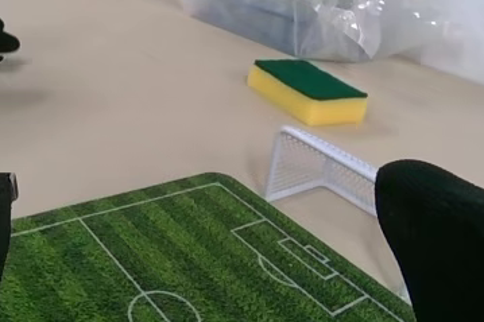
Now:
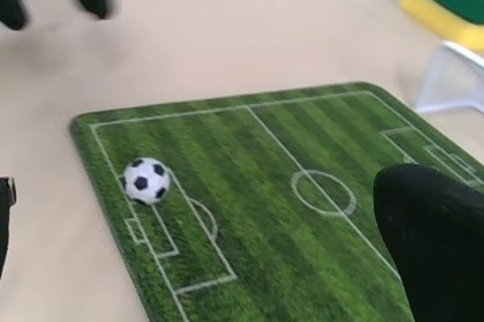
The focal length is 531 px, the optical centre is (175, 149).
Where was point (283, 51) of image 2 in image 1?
[126, 147]
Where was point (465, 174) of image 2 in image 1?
[322, 267]
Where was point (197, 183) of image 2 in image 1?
out of view
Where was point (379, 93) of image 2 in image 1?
[228, 184]
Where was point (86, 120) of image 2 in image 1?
out of view
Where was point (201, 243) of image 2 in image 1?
out of view
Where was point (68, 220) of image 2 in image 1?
out of view
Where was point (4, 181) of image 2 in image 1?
on the gripper
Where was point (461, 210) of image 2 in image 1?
on the gripper
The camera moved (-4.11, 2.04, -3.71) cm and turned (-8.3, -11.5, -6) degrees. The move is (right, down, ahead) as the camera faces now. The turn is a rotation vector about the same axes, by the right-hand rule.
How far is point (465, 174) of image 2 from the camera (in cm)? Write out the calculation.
In image 1: (322, 267)
Lens distortion: small
With the camera's turn undone = (322, 267) rotated by (8.3, 11.5, 6) degrees = (430, 215)
Shift in y = 215 - 174 = 41 px
Pixels from centre = 215 - 149 = 66 px
Depth = (focal length · move down - pixels from centre · move ahead) / shift = (531 · 2.04 - 66 · (-3.71)) / 41 = (1083.24 - (-244.86)) / 41 = 1328.1 / 41 = 32.4 cm
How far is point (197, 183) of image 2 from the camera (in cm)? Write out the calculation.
In image 1: out of view, so can't triangulate
Depth by eye ≈ 27.6 cm
